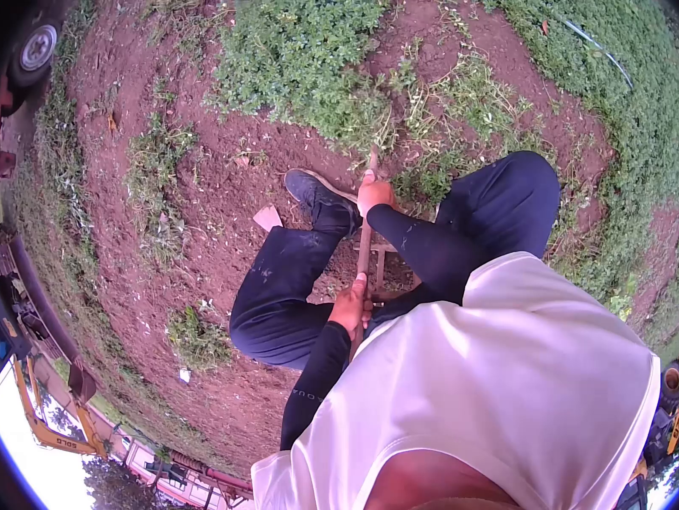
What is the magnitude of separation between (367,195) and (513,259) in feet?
1.073

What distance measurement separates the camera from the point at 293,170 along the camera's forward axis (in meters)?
0.697

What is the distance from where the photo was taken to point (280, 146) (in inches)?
27.57

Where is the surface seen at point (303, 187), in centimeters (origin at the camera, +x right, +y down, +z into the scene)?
(-9.9, -18.3, 68.5)

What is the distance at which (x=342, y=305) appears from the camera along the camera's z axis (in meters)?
0.479

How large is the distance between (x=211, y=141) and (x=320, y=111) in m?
0.396

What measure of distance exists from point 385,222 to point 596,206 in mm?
983

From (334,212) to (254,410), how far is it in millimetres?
1868

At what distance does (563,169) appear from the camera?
603 mm

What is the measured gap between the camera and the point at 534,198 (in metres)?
0.293

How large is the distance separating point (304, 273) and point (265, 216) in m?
0.325

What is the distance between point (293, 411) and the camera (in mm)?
386

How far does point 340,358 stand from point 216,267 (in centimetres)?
76.3

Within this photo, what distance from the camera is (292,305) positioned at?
0.532 metres

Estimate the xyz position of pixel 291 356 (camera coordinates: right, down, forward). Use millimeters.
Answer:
(-107, 223, 536)

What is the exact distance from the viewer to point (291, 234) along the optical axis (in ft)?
2.140

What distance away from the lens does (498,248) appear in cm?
34.0

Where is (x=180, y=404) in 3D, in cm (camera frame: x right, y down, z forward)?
(-193.3, 177.7, 230.0)
